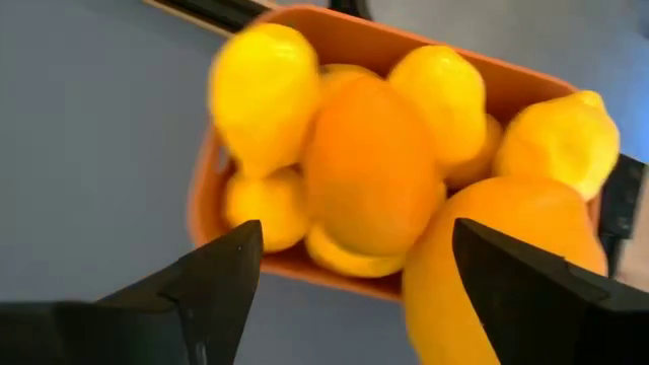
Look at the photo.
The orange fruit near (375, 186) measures 2.6 in across.
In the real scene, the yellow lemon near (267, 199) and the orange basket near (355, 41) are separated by 4.0 in, point to point.
